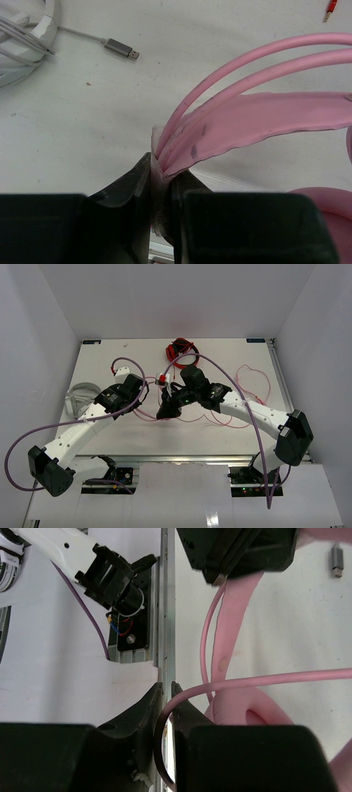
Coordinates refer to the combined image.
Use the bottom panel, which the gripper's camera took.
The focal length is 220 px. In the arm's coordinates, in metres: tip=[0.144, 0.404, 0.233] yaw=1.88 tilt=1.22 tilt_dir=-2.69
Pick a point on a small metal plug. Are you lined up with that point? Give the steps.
Small metal plug: pixel (333, 561)
Going straight down, the gripper lands at: (221, 712)
Error right in the image ≈ 0.185 m
Error up in the image ≈ 0.211 m
Image right, in the arm's axes = (cos(yaw), sin(yaw)) = (cos(1.88), sin(1.88)) = (-0.304, 0.953)
Image up, in the arm's axes = (-sin(yaw), cos(yaw)) = (-0.953, -0.304)
Move = error right · image right + error up · image up = 0.185 · (-0.304, 0.953) + 0.211 · (-0.953, -0.304) = (-0.257, 0.112) m
Target = tip + move = (0.144, 0.404) + (-0.257, 0.112) = (-0.113, 0.516) m
Length of the move = √((-0.257)² + 0.112²) = 0.280 m
Lined up (within 0.02 m)? 0.280 ≥ 0.02, so no
